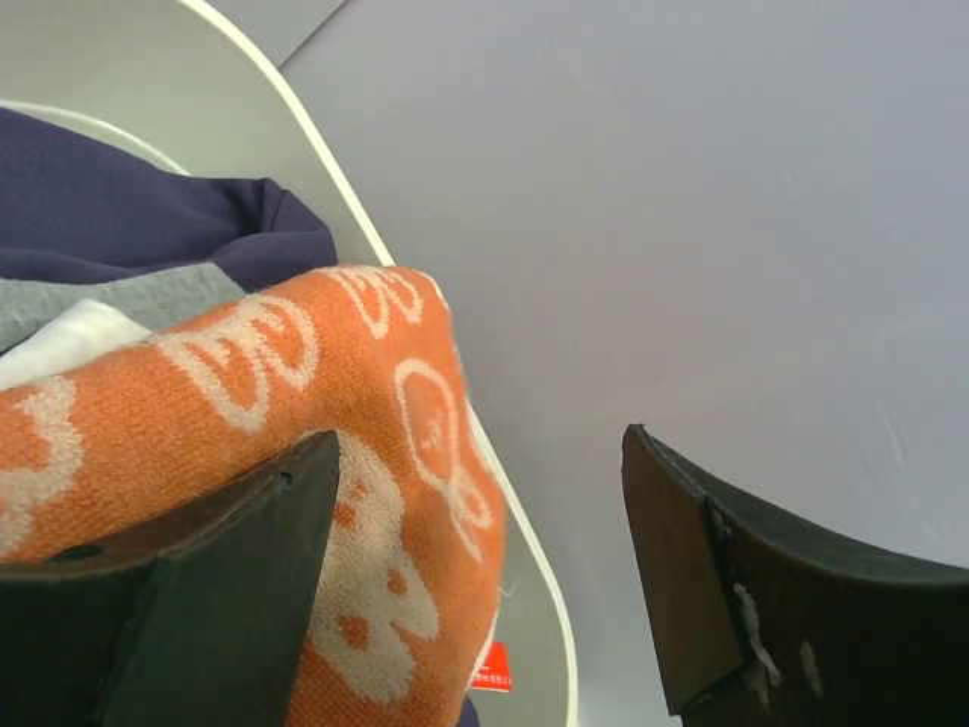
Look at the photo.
<question>Would pulling the orange patterned cloth at (229, 411) to the left bring it closer to the centre of the photo?</question>
<answer>no</answer>
<question>Starting at the middle of the photo, does the path to the orange patterned cloth at (229, 411) head towards or away from the left border?</question>
<answer>towards</answer>
